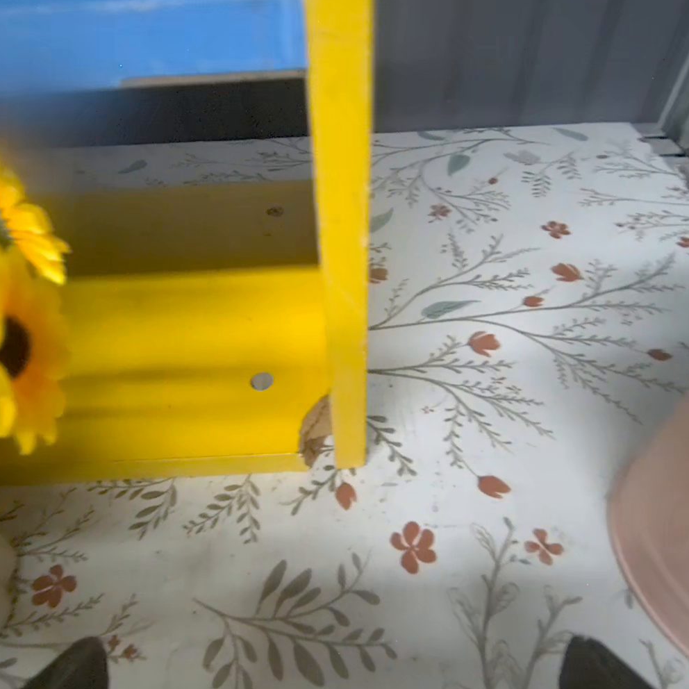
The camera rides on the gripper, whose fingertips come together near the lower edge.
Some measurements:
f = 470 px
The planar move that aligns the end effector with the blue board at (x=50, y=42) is 55 mm to the left and 105 mm up.
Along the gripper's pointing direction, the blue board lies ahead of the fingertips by 41 mm.
